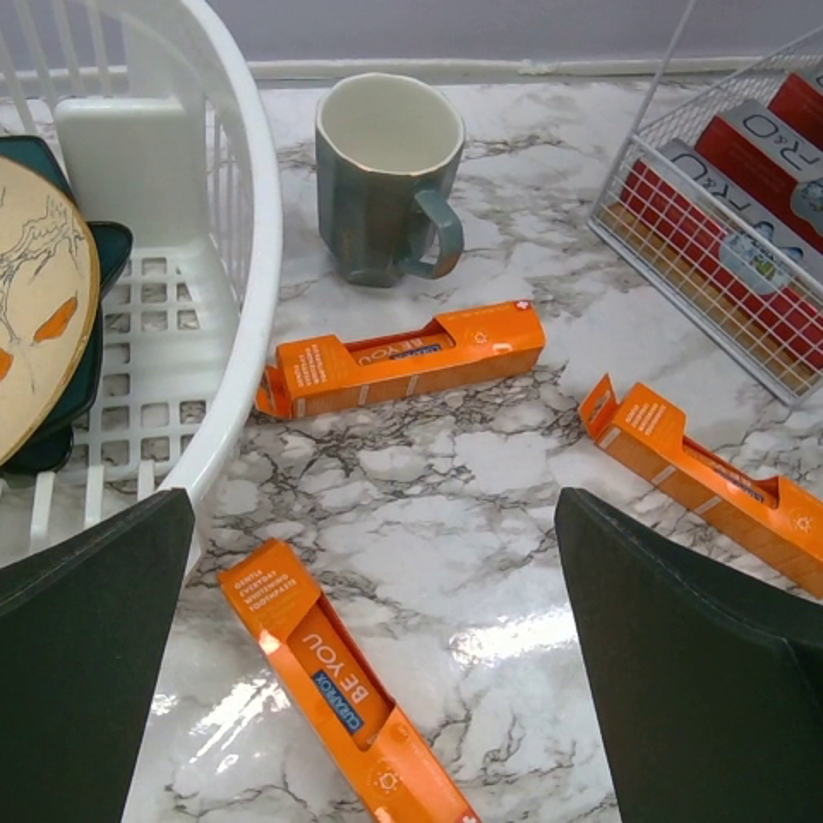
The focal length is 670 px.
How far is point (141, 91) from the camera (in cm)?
38.0
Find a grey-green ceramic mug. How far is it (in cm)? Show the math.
Location: (388, 132)
Opposite edges: (390, 76), (390, 285)
Size in pixels = 285 - 76 = 209 px
Actual size ~ 12.4 cm
Depth = focal length * actual size / size in pixels = 670 * 12.4 / 209 = 39.8 cm
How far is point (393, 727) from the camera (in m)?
0.298
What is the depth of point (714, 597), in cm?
8.5
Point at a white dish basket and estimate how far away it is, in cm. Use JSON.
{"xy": [138, 90], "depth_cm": 38.2}
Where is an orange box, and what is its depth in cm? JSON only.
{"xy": [378, 750], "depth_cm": 29.3}
